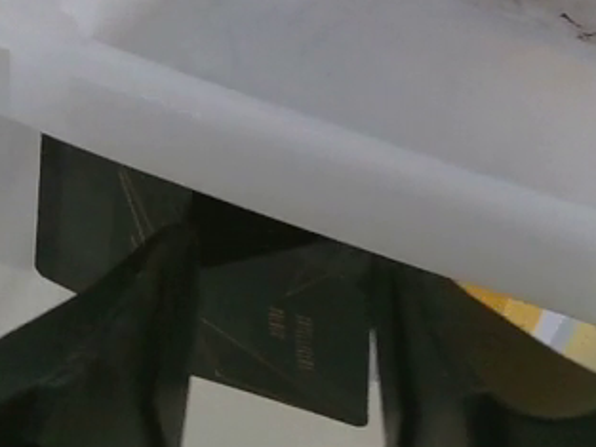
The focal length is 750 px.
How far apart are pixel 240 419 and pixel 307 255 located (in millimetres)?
102

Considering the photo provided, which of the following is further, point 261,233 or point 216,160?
point 261,233

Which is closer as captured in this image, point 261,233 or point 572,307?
point 572,307

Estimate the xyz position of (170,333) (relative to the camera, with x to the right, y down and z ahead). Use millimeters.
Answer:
(-19, 16, 113)

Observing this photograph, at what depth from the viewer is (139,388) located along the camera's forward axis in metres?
0.095

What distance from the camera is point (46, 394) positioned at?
0.072 meters

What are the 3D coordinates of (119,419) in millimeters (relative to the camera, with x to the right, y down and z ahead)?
(-20, 22, 86)

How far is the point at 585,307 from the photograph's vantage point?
71 millimetres

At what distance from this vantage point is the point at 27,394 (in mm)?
71

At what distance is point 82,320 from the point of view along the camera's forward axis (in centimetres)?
9.8

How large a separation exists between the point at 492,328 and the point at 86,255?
95 mm

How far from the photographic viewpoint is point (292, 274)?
14.4 cm

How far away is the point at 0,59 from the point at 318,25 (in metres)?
0.056

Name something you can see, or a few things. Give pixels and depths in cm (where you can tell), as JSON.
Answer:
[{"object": "yellow-marked card", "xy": [560, 341]}, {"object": "white tray", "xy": [467, 198], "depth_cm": 6.8}, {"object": "dark credit card", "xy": [277, 341], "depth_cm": 15.2}]

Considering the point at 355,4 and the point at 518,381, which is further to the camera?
the point at 355,4

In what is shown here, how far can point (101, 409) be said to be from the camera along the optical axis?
81mm

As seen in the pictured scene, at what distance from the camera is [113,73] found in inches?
2.75
